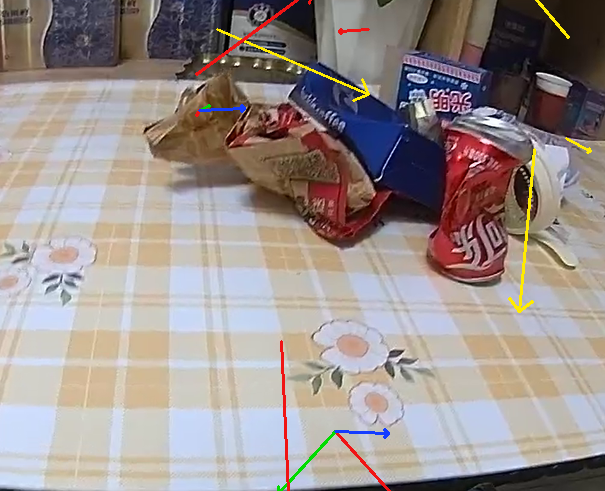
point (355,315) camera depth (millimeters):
288
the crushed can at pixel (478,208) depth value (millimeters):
319
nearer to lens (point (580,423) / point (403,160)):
point (580,423)
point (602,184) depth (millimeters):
637
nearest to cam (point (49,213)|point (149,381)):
point (149,381)
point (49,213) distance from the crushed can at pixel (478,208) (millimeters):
279
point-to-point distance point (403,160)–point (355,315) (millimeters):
123
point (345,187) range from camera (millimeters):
330
